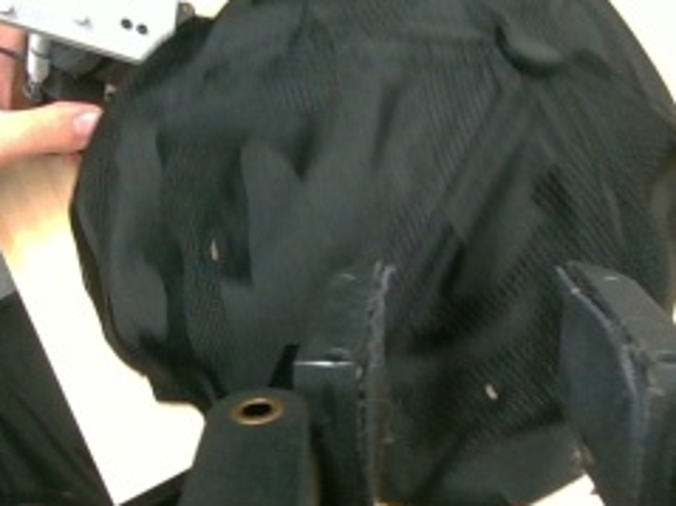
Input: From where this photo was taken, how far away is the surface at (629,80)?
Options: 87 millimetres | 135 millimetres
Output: 135 millimetres
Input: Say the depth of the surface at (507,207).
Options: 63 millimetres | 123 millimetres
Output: 123 millimetres
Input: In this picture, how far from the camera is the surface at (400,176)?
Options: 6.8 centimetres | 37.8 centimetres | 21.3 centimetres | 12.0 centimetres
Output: 12.0 centimetres
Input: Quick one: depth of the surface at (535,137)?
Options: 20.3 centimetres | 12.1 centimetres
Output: 12.1 centimetres
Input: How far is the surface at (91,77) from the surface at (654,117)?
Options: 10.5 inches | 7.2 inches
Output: 10.5 inches
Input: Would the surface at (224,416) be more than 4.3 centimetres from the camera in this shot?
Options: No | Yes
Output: Yes
